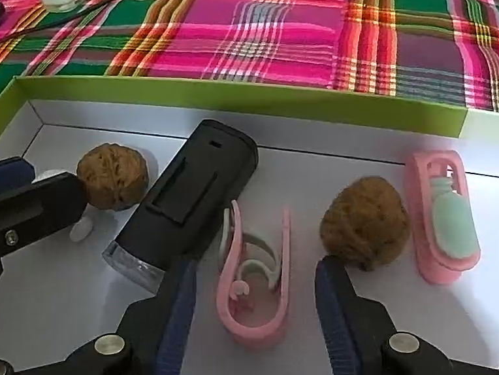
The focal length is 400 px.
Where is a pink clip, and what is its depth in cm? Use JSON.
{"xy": [234, 292], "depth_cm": 11.7}
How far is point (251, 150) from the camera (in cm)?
15.1
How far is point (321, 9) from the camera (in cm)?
23.4
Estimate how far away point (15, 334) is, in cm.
13.1
